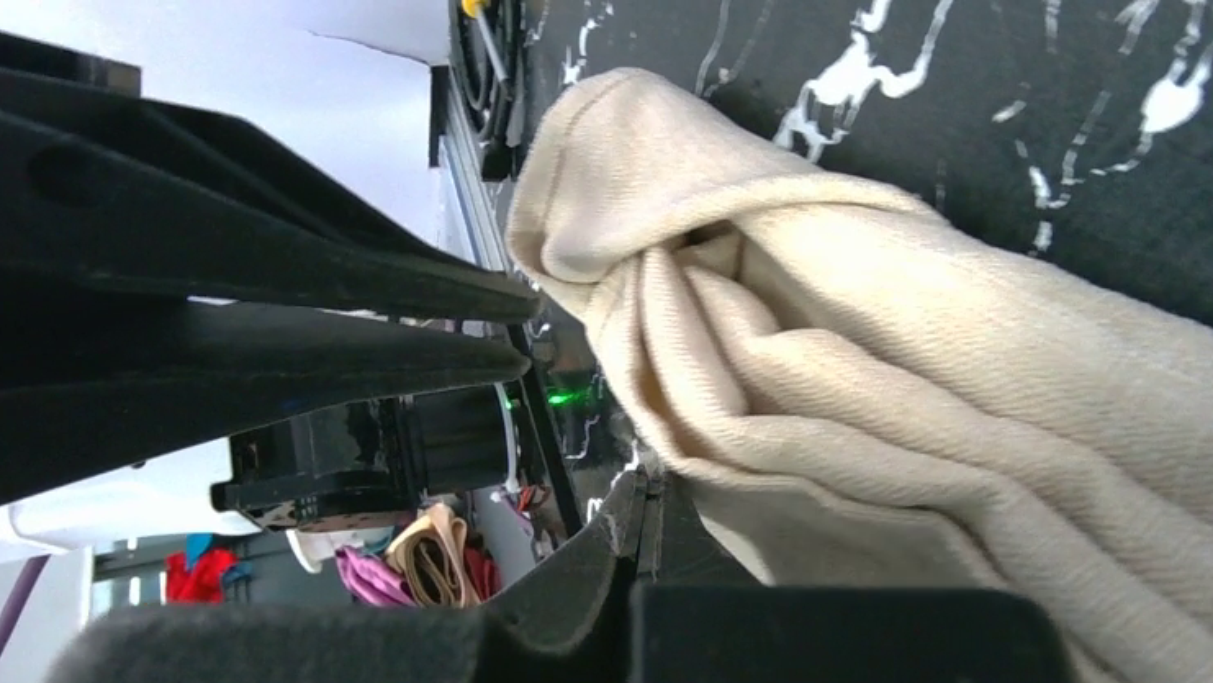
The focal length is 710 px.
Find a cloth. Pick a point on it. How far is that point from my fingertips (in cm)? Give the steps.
Where the fingertips would meet: pixel (648, 484), depth: about 14.9 cm
Cloth: pixel (190, 582), depth: about 200.0 cm
Ahead = object depth - fingertip depth = 200.0 - 14.9 = 185.1 cm
Right of the fingertips: about -140.2 cm
Down from the fingertips: about 50.0 cm
Distance = sqrt(ahead^2 + right^2 + down^2) = sqrt(185.1^2 + (-140.2)^2 + 50.0^2) = 237.5 cm
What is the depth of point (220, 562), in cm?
206.2
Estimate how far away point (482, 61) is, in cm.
40.3
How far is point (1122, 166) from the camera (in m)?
0.09
